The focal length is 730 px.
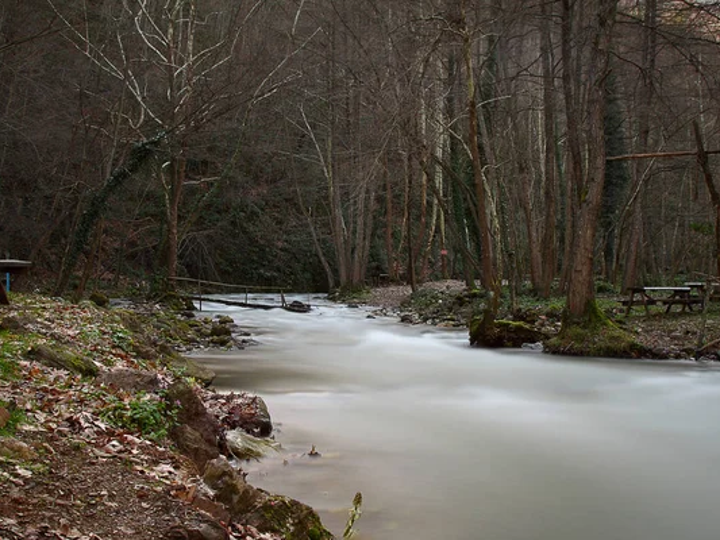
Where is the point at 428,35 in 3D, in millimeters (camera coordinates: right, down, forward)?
(1537, -5226, 16156)

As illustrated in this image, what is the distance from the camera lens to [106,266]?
31041 mm

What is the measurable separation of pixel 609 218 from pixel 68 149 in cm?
1878

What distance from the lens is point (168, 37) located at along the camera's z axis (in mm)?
21559

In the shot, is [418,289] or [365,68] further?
[418,289]

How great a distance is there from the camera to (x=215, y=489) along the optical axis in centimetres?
505

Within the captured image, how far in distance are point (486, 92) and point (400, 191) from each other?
15343 mm

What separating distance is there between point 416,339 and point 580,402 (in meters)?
7.79

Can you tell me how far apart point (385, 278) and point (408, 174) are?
1149cm

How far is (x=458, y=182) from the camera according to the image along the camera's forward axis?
17356 millimetres

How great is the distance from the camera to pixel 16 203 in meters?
22.7

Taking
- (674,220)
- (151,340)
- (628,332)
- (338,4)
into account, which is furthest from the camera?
(674,220)

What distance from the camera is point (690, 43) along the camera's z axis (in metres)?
14.4

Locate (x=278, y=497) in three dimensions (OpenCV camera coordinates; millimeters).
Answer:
(-572, 1608, 5144)

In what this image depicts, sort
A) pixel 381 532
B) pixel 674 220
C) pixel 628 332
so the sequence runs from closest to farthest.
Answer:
pixel 381 532, pixel 628 332, pixel 674 220

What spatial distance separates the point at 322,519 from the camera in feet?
18.8

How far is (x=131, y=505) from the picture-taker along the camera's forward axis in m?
4.28

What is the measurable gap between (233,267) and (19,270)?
23566 millimetres

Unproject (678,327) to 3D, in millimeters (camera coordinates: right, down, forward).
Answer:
(7196, 1295, 16227)

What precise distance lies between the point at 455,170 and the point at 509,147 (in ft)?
8.48

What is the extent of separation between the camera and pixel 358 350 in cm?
1644

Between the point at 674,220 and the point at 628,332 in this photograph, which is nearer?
the point at 628,332

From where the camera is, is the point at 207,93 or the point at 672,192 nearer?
the point at 207,93
